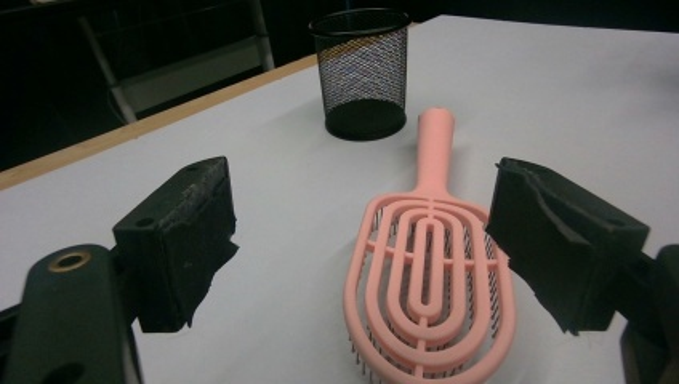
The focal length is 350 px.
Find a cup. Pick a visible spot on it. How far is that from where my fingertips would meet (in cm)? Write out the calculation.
Where the fingertips would meet: pixel (354, 177), depth ≈ 10.8 cm
Cup: pixel (359, 36), depth ≈ 27.2 cm
Ahead = object depth - fingertip depth = 27.2 - 10.8 = 16.4 cm
Right of the fingertips ≈ 1.1 cm
Down from the fingertips ≈ -11.8 cm
Straight-line distance = √(ahead² + right² + down²) = √(16.4² + 1.1² + (-11.8)²) = 20.2 cm
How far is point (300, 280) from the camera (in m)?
0.21
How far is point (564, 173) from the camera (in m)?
0.27
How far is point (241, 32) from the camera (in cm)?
179.0
